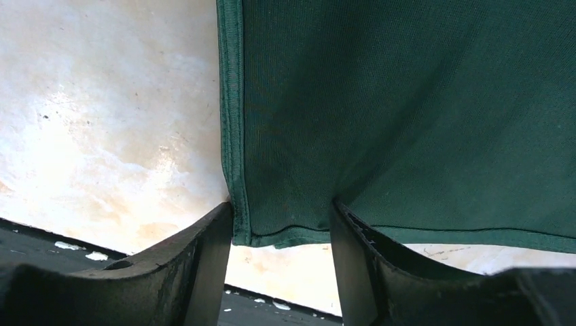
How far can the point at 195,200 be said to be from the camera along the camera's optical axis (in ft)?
0.48

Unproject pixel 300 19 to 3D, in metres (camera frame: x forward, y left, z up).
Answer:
(0.094, -0.004, 0.047)

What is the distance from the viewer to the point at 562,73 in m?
0.11

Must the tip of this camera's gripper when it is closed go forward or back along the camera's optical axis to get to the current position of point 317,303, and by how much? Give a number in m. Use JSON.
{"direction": "forward", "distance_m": 0.064}

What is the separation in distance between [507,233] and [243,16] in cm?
17.7

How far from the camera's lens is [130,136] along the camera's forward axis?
0.12 metres

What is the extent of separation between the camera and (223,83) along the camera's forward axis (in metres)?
0.11

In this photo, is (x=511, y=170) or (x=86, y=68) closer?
(x=86, y=68)

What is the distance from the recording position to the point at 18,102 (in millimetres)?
112

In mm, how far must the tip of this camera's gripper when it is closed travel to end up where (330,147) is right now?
42

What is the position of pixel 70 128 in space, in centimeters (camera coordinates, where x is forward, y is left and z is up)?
(12.0, 9.0, 1.5)

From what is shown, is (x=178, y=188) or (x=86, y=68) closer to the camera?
(x=86, y=68)

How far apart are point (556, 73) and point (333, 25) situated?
0.283 ft

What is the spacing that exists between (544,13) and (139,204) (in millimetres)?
181

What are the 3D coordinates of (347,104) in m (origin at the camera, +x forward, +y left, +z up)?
(0.114, -0.023, 0.023)

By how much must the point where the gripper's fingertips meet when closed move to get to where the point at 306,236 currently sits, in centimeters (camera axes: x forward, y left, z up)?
(1.3, -1.4, -1.9)

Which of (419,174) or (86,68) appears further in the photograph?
(419,174)

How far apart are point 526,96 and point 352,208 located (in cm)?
8.6

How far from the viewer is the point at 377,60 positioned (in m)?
0.10

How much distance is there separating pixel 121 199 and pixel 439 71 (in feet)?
0.50

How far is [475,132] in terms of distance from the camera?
12.3 centimetres

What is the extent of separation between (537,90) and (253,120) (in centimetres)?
11.1

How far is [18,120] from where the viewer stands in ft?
0.38

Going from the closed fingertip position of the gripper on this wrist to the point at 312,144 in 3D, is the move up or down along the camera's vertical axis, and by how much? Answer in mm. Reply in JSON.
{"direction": "up", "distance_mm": 29}

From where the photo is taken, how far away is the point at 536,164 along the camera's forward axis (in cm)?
13.4
